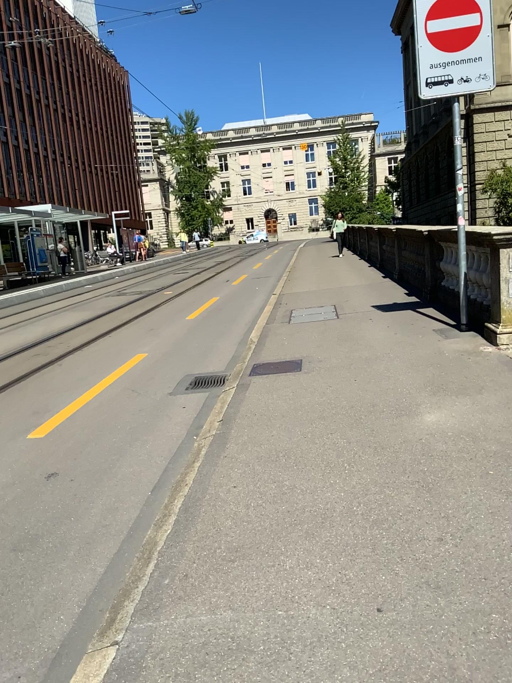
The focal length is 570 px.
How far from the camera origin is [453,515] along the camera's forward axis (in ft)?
8.39

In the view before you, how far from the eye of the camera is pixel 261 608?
82.9 inches

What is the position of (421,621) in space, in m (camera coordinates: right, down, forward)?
(0.56, 0.96, 1.93)

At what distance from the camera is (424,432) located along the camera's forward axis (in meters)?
3.52

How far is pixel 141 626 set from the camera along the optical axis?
2104mm

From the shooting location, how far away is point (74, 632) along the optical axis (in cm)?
219

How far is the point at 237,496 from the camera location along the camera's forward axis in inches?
119

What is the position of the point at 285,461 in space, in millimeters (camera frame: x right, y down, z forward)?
(168, 724, 3373)

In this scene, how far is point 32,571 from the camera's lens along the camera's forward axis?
270cm

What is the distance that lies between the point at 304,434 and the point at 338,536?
128cm

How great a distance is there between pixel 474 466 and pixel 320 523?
951mm

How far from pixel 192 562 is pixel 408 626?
3.17ft

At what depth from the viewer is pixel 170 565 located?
2.49 meters

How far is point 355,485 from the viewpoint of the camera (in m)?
2.94

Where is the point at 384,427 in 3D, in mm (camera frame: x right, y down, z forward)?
(825, 567, 3693)
